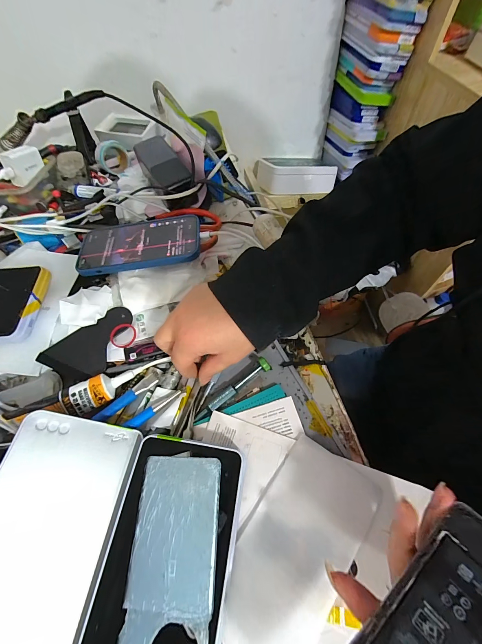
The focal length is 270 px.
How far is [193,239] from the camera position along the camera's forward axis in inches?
13.88

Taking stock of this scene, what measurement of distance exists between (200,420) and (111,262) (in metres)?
0.227

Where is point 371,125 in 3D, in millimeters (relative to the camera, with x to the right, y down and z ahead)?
(377, -563, 783)

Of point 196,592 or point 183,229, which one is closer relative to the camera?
point 196,592

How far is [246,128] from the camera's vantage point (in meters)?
0.845

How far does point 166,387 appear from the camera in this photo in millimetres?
302

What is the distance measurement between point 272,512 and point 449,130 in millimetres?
379

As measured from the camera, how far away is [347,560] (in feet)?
0.735

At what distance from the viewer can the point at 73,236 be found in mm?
422

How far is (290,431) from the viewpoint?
277mm

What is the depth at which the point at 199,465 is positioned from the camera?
0.247 m

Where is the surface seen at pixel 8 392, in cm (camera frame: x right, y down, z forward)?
(-25.9, 7.9, 30.0)

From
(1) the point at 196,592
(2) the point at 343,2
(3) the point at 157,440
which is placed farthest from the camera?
(2) the point at 343,2

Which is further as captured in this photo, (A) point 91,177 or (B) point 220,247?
(A) point 91,177

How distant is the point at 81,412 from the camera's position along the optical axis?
0.932 ft

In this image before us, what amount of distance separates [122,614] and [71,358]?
241 millimetres

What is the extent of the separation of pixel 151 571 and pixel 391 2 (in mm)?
1028

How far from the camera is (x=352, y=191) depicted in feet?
0.936

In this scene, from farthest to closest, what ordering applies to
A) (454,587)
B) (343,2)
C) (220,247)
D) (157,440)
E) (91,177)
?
1. (343,2)
2. (91,177)
3. (220,247)
4. (157,440)
5. (454,587)

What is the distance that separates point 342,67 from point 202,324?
0.941 metres

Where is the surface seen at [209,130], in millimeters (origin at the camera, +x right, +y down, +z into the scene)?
(-61, -369, 526)

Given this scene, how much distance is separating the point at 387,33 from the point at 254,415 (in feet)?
2.870

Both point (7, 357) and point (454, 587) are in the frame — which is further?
point (7, 357)
